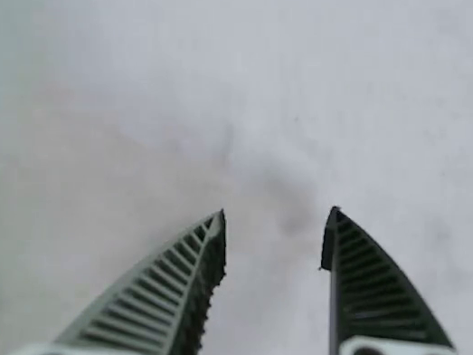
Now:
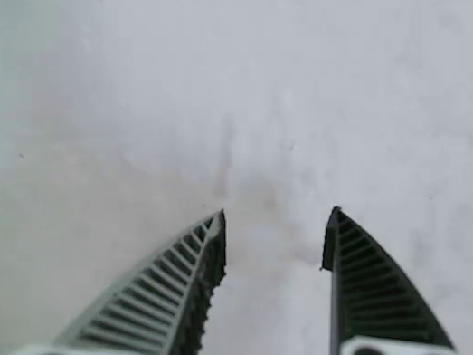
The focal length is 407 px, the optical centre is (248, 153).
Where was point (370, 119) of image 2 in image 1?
[392, 99]
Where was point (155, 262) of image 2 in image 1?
on the gripper
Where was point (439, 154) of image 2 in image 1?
[465, 140]
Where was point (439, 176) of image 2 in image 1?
[463, 163]
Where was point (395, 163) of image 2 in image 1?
[417, 149]
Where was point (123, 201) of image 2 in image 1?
[115, 183]
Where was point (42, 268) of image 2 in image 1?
[27, 253]
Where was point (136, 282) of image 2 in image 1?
on the gripper
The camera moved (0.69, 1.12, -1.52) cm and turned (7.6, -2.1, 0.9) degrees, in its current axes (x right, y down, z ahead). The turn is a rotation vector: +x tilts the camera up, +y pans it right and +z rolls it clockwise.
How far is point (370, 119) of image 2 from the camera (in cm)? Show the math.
Same point in image 1: (392, 99)
Lens distortion: small
With the camera's turn undone = (392, 99) rotated by (-7.6, 2.1, -0.9) degrees = (407, 151)
Parallax in x = 407 - 370 = 37 px
Pixels from centre = 407 - 248 = 159 px
Depth = (focal length * move right - pixels from centre * move ahead) / parallax = (407 * 0.69 - 159 * (-1.52)) / 37 = (280.83 - (-241.68)) / 37 = 522.51 / 37 = 14.1 cm
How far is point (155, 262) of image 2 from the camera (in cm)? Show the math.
Same point in image 1: it moves with the camera, so can't triangulate
Depth ~ 10.1 cm
